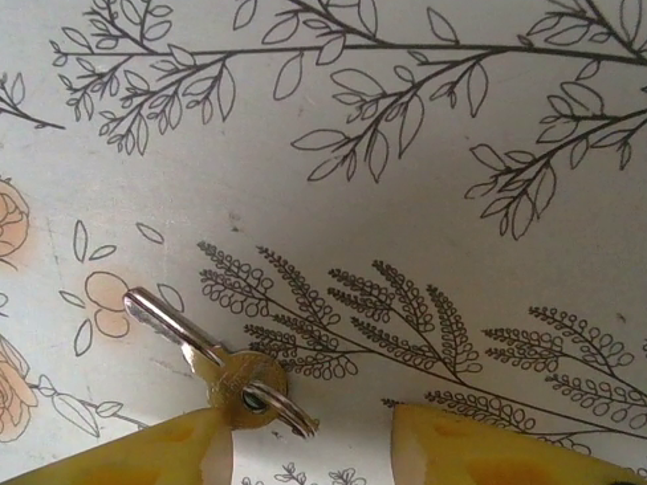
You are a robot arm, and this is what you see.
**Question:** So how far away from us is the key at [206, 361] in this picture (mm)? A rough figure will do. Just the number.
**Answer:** 92

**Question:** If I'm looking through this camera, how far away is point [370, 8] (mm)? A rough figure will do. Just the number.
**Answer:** 70

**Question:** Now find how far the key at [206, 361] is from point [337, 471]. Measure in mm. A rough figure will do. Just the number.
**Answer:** 33

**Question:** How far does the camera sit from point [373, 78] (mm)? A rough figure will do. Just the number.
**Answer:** 73

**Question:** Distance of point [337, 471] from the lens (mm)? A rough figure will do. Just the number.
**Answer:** 99

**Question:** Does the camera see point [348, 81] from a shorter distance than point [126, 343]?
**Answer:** yes

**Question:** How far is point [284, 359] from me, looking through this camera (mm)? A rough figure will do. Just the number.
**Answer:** 92

